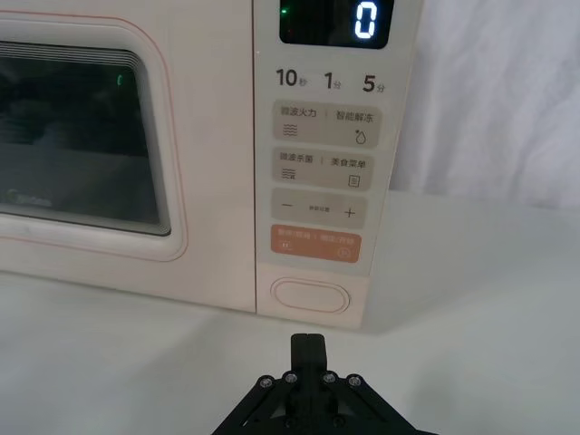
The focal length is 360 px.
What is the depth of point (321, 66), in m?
0.18
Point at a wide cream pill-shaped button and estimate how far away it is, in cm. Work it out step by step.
Position in the image: (311, 294)
Edge pixels: (271, 290), (349, 301)
Apparent size = √((349 - 271)² + (301 - 290)²) = 79 px
Physical size ≈ 5.7 cm
Depth = focal length · physical size / apparent size = 360 · 5.7 / 79 = 26.0 cm
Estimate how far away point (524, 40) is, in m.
0.46
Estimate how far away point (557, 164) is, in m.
0.52
